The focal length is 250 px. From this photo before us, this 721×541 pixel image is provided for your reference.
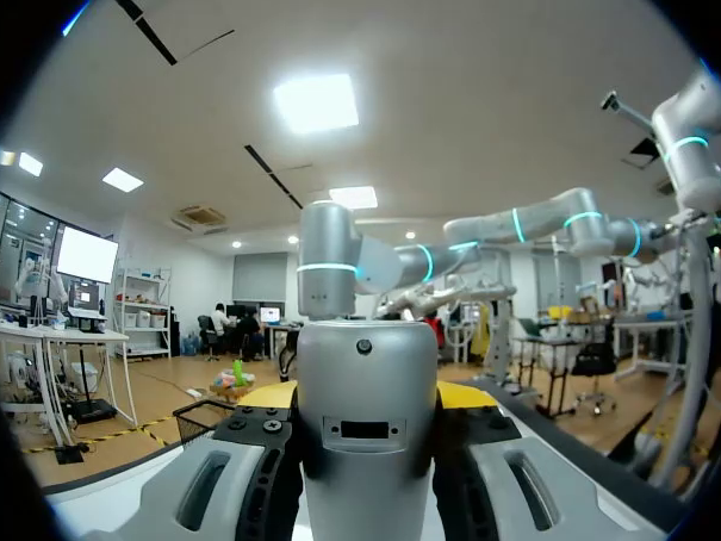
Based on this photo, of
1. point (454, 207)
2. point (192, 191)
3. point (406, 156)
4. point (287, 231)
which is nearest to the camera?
point (406, 156)

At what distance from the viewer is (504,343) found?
198.9 cm

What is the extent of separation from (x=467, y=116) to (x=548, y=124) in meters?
0.85

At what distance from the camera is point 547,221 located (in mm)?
555

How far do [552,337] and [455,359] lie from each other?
2826mm

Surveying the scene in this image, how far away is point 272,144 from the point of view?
7.309 ft

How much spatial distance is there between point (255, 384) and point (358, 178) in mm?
3001

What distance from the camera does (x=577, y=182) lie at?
2.37 metres

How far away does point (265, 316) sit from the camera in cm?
493.4

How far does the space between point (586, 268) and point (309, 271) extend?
5.77 meters

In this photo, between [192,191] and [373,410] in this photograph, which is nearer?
[373,410]

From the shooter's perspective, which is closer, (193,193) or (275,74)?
(275,74)

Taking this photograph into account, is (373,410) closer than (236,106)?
Yes

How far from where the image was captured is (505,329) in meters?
2.02

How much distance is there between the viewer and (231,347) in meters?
4.59

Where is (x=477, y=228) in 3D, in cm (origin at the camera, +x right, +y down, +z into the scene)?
(35.7, -13.2, 70.9)

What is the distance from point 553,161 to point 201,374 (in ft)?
17.96

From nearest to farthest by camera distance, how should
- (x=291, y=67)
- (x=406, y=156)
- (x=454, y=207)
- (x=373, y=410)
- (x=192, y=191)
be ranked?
(x=373, y=410) → (x=291, y=67) → (x=406, y=156) → (x=192, y=191) → (x=454, y=207)

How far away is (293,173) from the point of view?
280.9 centimetres

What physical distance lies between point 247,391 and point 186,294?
3.23 metres

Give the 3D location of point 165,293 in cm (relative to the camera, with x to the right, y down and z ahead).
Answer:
(-386.2, 43.0, 386.6)

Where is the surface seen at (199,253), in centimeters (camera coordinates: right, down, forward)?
(-356.0, -39.6, 476.3)

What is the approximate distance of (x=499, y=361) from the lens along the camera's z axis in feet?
6.44
